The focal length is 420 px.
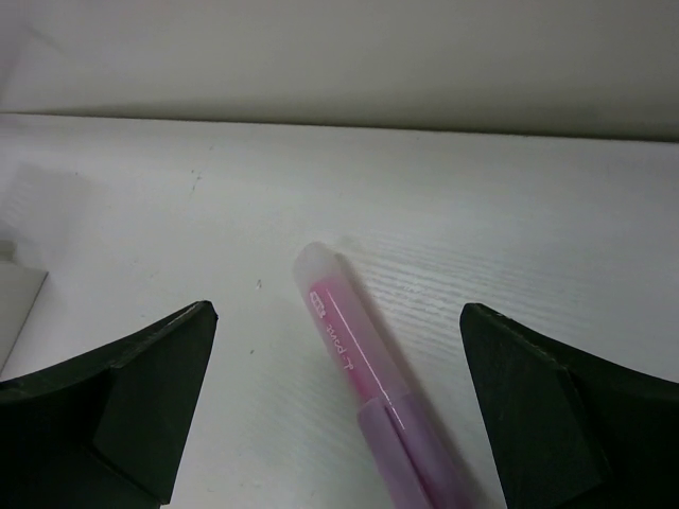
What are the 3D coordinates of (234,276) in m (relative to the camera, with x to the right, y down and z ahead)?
(-0.053, 0.012, 0.221)

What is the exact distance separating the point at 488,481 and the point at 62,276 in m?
0.343

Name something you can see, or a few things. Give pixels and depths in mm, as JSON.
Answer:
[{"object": "pink highlighter", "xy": [355, 355], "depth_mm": 155}, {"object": "table", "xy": [530, 212], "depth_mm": 147}]

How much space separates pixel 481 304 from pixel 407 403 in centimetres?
4.2

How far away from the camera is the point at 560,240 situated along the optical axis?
0.139m

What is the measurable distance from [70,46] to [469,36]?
230 mm

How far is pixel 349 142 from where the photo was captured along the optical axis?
204mm

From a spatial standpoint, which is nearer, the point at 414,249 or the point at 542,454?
the point at 542,454

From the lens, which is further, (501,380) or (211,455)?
(211,455)

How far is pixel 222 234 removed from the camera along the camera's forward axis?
23.7 cm

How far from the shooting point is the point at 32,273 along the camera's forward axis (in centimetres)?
35.2

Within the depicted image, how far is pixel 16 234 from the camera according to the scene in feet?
1.372

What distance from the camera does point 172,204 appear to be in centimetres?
27.5

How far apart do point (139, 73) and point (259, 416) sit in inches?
7.97

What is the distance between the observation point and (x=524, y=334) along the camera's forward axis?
4.17 inches

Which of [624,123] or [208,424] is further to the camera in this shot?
[208,424]

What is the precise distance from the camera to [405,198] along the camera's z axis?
6.97 inches

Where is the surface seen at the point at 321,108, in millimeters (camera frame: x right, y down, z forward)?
(-7, -70, 202)
